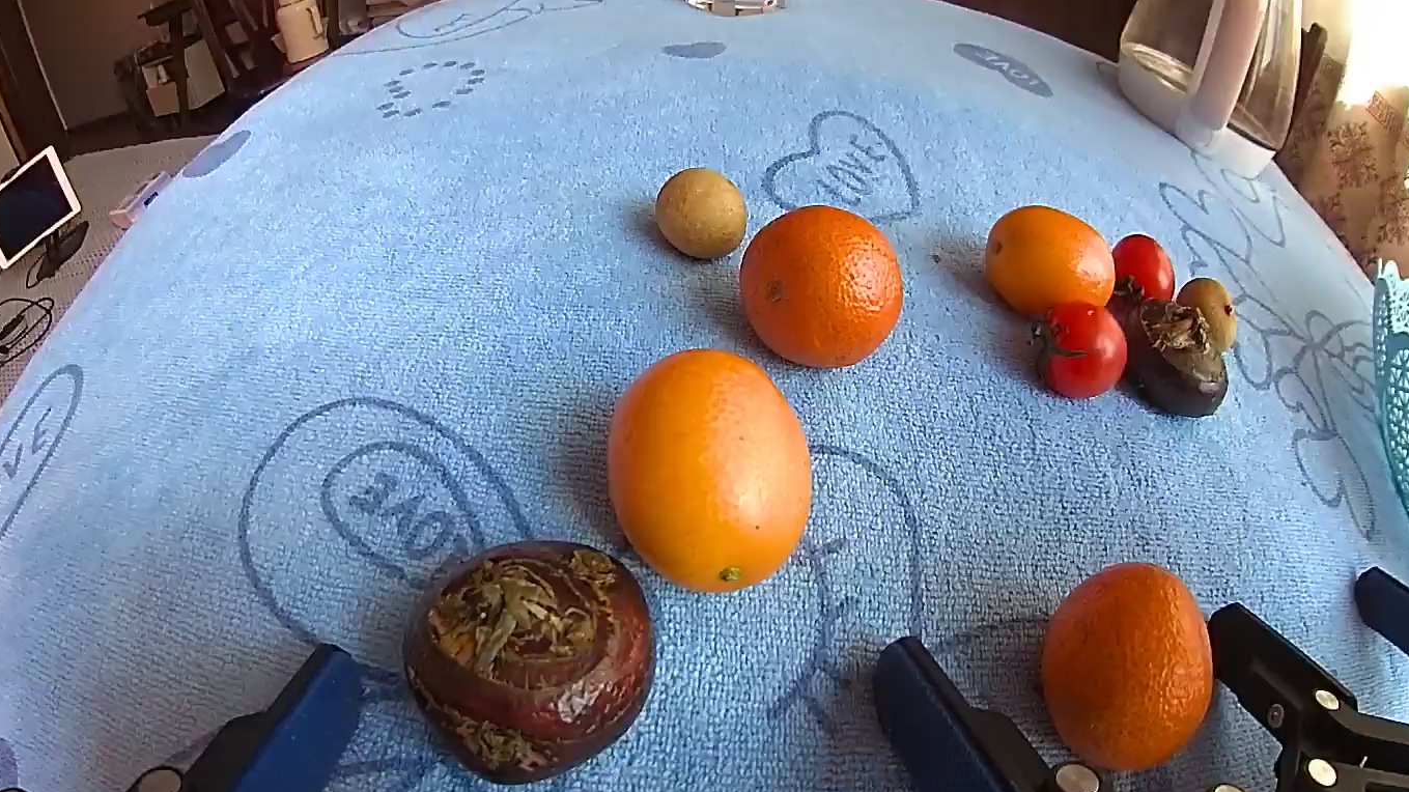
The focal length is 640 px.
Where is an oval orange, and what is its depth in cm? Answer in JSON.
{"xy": [706, 445], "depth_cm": 10.2}
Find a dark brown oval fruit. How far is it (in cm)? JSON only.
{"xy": [528, 655], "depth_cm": 9.0}
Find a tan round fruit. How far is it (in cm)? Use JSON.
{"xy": [701, 211], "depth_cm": 16.3}
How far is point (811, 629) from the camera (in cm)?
11.3
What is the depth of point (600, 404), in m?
0.146
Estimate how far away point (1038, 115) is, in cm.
24.9
